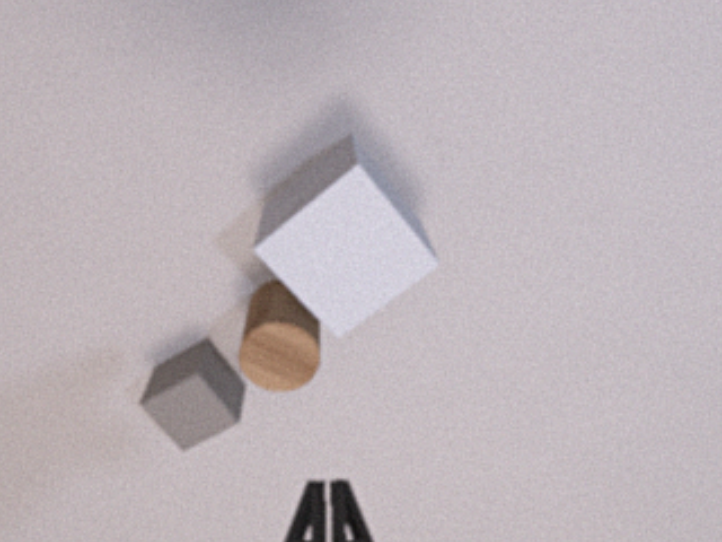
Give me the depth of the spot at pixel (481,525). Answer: 44 cm
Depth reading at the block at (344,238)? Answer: 28 cm
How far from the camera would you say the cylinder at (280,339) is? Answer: 30 cm
